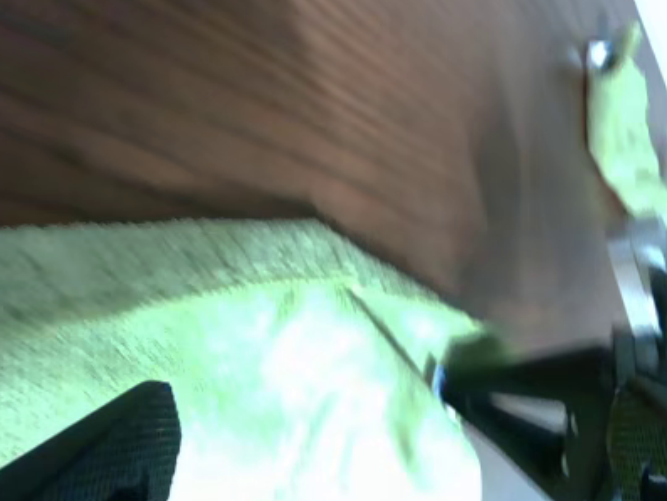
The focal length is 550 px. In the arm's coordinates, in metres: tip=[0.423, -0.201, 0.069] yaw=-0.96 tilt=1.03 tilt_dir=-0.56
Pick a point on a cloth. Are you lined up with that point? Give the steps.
Cloth: at (12, 321)
Where the gripper would land if lowered vertically: (123, 324)
Offset right in the picture: about -0.024 m
Offset up in the picture: about 0.006 m
Picture right, in the arm's axes = (cos(yaw), sin(yaw)) = (cos(-0.96), sin(-0.96)) = (0.574, -0.819)
Picture up, in the arm's axes = (-sin(yaw), cos(yaw)) = (0.819, 0.574)
Move = offset right * picture right + offset up * picture up = -0.024 * (0.574, -0.819) + 0.006 * (0.819, 0.574) = (-0.009, 0.023) m
New position = tip + move = (0.423, -0.201) + (-0.009, 0.023) = (0.414, -0.178) m
Length of the move = sqrt((-0.009)^2 + 0.023^2) = 0.025 m
Lined up (within 0.02 m)? 0.025 >= 0.02, so no
